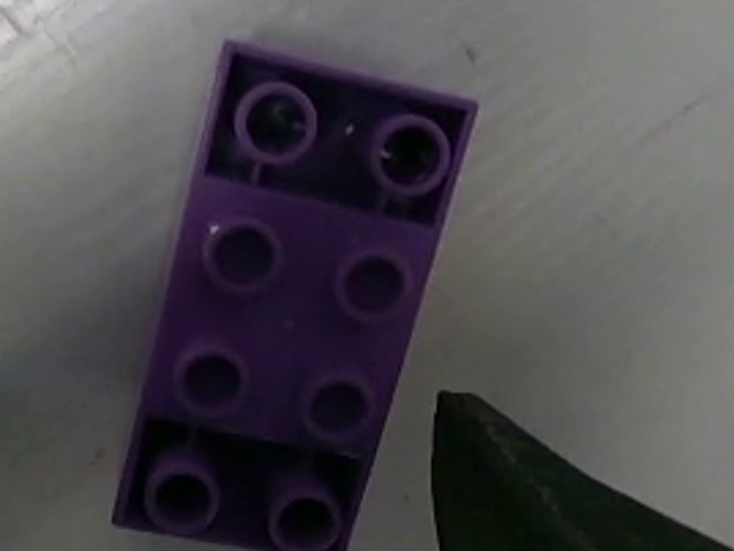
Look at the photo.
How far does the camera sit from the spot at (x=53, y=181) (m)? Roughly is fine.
0.14 m.
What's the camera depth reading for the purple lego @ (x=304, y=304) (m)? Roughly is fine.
0.13 m.
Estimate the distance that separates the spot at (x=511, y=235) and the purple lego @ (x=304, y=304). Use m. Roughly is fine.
0.04 m.
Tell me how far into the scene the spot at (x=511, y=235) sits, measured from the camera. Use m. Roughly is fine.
0.15 m.
